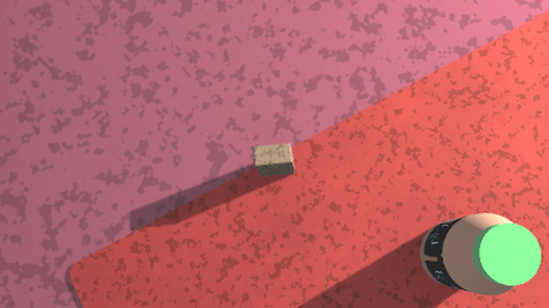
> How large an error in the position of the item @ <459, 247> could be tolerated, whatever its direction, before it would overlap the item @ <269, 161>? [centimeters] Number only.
10.0
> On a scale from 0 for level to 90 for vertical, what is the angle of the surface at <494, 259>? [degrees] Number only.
0
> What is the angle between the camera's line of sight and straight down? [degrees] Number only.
10
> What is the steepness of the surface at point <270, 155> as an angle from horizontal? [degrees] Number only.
0
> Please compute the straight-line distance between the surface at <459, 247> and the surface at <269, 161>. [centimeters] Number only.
12.4
